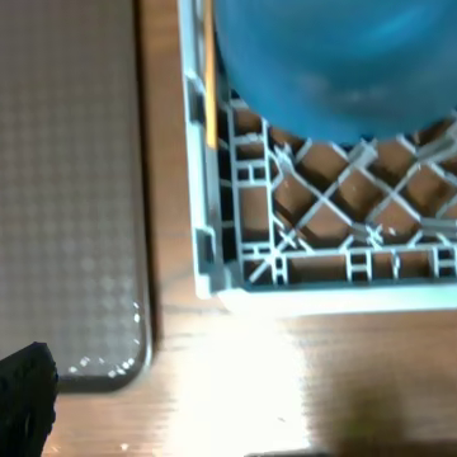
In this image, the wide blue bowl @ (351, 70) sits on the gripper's right.
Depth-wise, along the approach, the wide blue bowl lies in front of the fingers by 180 mm.
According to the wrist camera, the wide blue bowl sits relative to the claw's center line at 55 mm up.
